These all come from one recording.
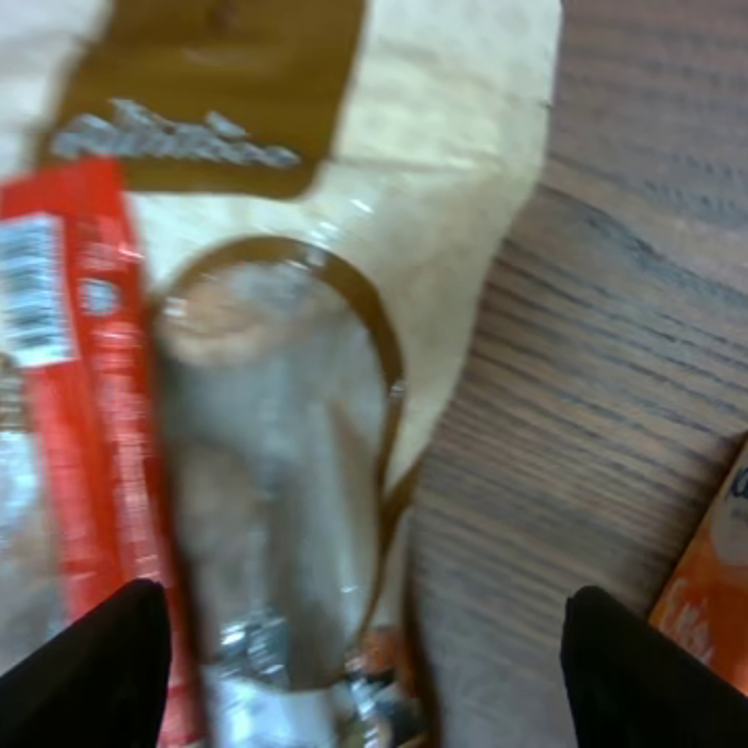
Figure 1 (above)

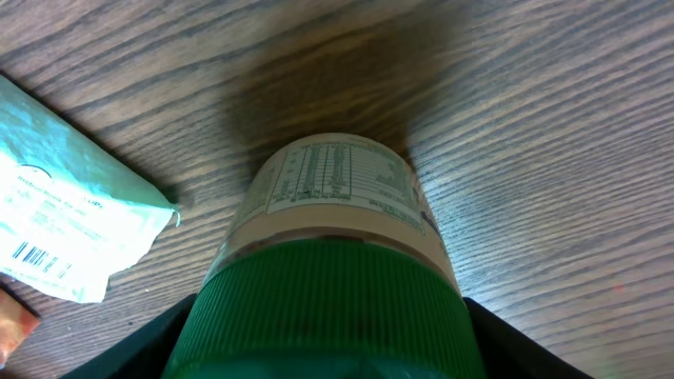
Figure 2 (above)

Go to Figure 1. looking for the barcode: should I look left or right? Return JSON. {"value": "left"}
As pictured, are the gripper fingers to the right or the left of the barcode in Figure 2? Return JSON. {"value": "right"}
